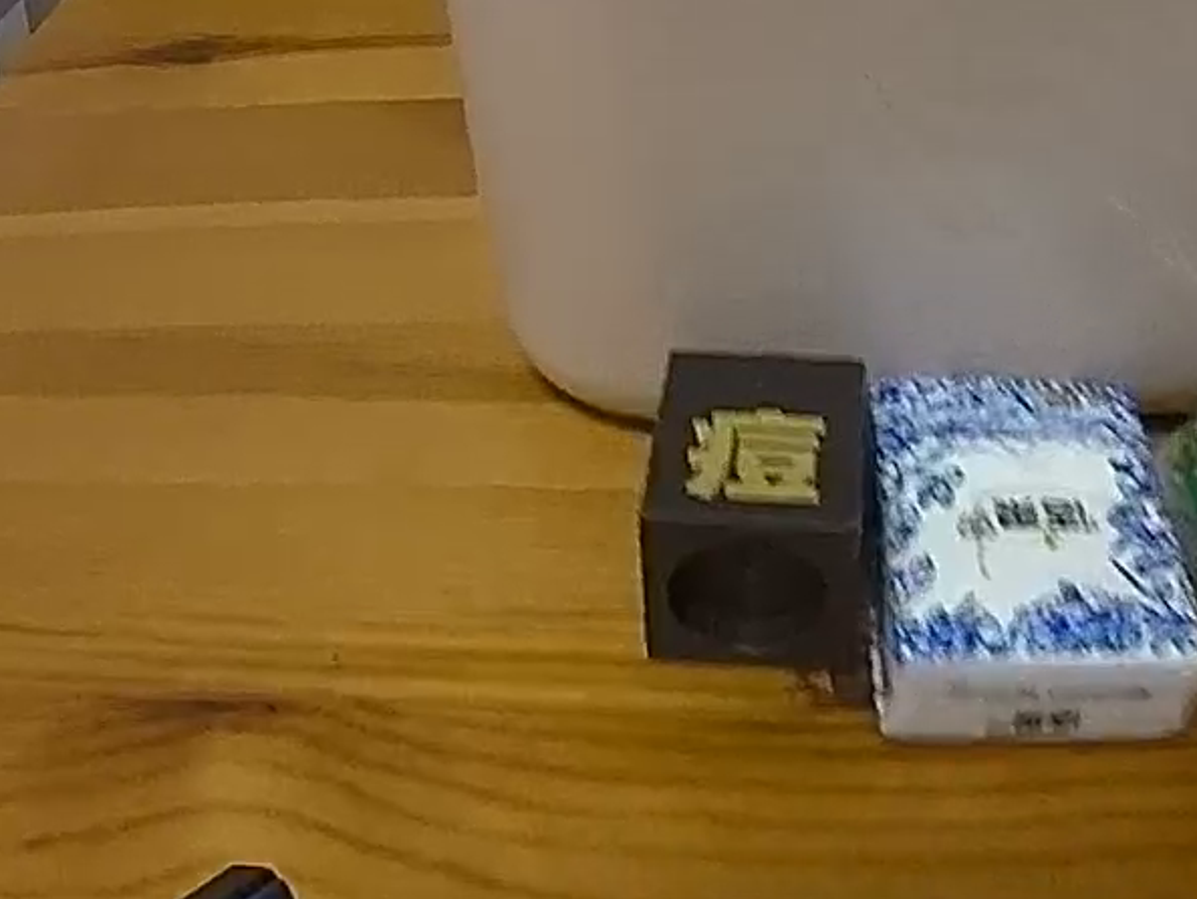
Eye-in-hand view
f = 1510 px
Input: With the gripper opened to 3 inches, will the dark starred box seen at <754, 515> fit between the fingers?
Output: yes
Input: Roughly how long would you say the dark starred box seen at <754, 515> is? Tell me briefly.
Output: About 1.9 inches.
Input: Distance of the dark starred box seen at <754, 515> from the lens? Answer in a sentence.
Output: The depth is 8.5 inches.
